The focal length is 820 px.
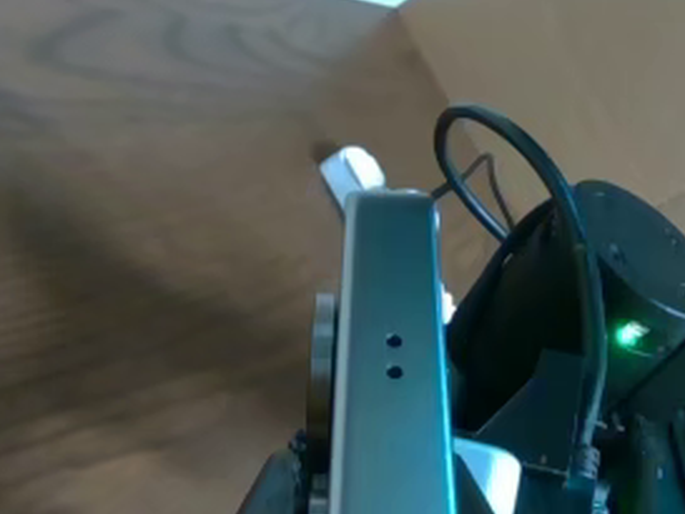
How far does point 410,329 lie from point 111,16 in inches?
21.79

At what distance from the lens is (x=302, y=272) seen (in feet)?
2.03

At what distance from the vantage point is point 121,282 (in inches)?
18.40

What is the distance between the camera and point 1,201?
427mm

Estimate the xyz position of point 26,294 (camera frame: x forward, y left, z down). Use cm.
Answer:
(41.3, 15.5, 1.8)

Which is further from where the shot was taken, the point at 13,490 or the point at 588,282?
the point at 13,490

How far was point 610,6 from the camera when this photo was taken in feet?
3.21

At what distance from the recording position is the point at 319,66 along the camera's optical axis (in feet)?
2.70

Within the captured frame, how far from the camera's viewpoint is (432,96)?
42.03 inches

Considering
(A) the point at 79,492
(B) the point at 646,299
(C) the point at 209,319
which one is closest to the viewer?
(B) the point at 646,299

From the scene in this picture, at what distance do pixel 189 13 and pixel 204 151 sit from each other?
151mm

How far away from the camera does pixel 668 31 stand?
953 millimetres

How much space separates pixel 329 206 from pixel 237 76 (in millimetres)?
135

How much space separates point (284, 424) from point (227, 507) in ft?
0.26

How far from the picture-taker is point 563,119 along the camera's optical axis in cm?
104.1

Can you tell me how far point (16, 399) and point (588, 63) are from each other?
837 millimetres

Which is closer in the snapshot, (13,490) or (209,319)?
(13,490)

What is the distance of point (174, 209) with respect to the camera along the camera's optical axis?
53.4cm

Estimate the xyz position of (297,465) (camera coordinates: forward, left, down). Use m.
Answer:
(0.091, 0.005, 0.022)

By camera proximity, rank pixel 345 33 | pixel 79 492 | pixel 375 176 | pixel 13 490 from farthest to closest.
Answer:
pixel 345 33
pixel 375 176
pixel 79 492
pixel 13 490

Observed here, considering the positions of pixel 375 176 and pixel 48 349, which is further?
pixel 375 176

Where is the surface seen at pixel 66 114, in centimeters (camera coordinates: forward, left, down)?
(49.7, 16.5, -8.7)

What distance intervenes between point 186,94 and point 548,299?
43.4 centimetres
